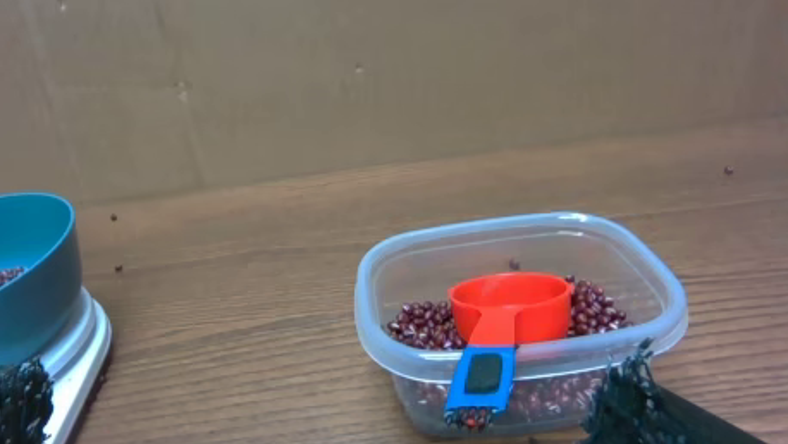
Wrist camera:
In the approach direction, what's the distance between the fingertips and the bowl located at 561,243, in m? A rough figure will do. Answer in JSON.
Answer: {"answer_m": 0.22}
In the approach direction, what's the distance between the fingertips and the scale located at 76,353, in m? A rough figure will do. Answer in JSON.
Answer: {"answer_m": 0.21}
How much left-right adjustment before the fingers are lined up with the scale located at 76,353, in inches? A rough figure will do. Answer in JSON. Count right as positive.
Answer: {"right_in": -6}
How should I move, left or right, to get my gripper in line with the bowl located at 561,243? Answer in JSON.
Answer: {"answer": "right"}
